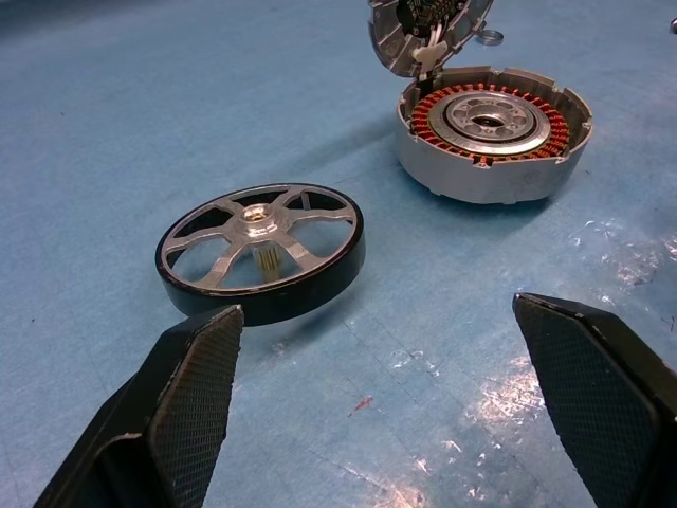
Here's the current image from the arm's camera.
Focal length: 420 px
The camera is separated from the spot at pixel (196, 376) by 7.6 centimeters.
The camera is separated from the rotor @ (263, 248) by 17.0 centimeters.
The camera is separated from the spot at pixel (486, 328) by 16.8 centimeters.
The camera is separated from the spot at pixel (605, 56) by 31.7 centimeters.
